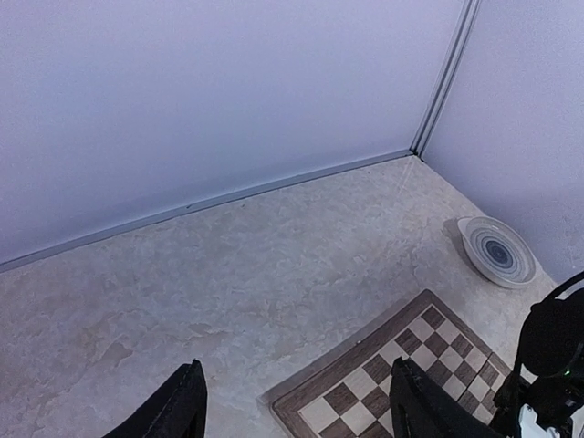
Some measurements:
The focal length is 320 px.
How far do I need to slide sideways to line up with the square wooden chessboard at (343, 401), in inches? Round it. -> right by 2
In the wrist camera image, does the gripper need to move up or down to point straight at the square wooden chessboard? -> down
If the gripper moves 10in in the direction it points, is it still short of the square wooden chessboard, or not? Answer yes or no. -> no
